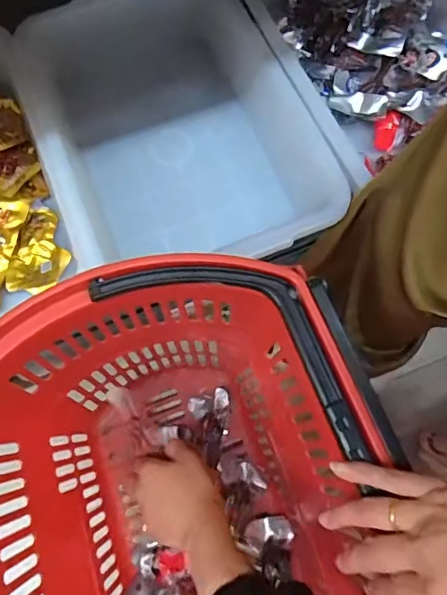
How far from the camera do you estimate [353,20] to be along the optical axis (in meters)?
0.618

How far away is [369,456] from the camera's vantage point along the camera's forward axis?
0.365 m

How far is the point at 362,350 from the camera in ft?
1.954

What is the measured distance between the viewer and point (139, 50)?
0.606 meters

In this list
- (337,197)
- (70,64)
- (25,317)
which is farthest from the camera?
(70,64)

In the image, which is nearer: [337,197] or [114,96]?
[337,197]

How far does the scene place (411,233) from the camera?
429 mm

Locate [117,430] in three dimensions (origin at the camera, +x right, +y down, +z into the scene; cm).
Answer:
(-14.1, 16.9, 66.5)

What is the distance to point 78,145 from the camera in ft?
1.928

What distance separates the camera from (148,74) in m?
0.618

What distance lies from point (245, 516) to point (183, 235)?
1.109 feet

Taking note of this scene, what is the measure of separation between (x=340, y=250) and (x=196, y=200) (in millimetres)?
178

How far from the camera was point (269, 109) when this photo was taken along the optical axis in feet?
1.888

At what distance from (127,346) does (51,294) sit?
0.146m

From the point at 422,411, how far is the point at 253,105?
46.8 cm

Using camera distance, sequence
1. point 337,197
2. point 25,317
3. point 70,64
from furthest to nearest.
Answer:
1. point 70,64
2. point 337,197
3. point 25,317

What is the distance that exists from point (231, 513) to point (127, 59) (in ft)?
1.917

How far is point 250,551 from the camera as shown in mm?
622

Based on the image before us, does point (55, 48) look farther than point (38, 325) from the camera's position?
Yes

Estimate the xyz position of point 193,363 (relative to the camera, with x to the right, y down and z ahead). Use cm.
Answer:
(-4.0, 8.1, 65.5)

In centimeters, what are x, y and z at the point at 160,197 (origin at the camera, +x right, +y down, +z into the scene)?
(-7.8, -12.3, 58.0)

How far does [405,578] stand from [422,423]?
0.419 meters

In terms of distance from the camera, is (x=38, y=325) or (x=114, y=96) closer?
(x=38, y=325)
